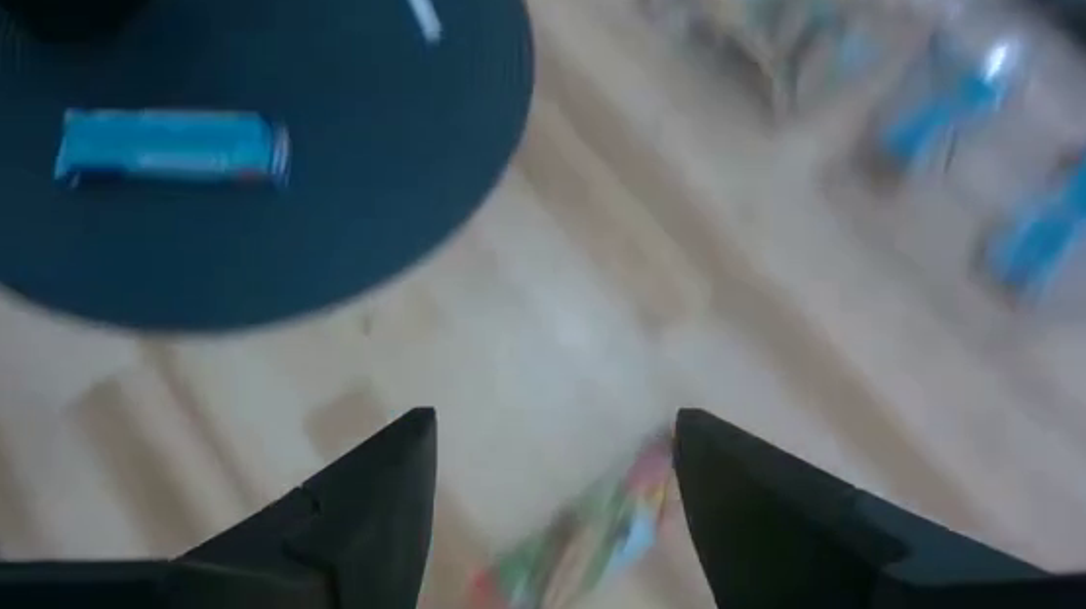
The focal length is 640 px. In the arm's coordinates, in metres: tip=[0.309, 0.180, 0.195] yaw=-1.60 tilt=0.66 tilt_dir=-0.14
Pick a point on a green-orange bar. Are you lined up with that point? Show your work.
Green-orange bar: at (584, 535)
Going straight down, the gripper lands at: (482, 487)
Gap right in the image ≈ 0.048 m
Gap up in the image ≈ -0.023 m
Image right, in the arm's axes = (cos(yaw), sin(yaw)) = (cos(-1.60), sin(-1.60)) = (-0.029, -1.000)
Image up, in the arm's axes = (-sin(yaw), cos(yaw)) = (1.000, -0.029)
Move = gap right * image right + gap up * image up = 0.048 * (-0.029, -1.000) + (-0.023) * (1.000, -0.029) = (-0.024, -0.047) m
New position = tip + move = (0.309, 0.180) + (-0.024, -0.047) = (0.285, 0.133) m
Length of the move = sqrt((-0.024)^2 + (-0.047)^2) = 0.053 m
Lined up (within 0.02 m)? 0.053 >= 0.02, so no
